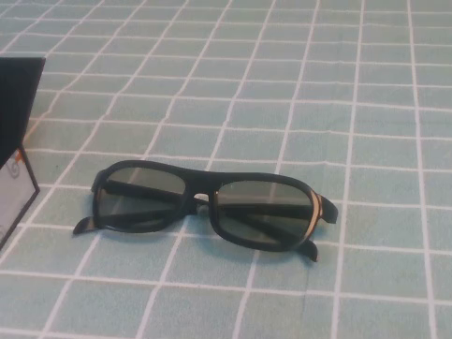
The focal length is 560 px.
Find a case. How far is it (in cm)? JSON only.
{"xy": [17, 112], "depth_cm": 33.6}
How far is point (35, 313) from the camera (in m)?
0.291
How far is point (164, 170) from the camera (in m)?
0.356
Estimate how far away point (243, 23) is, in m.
0.577
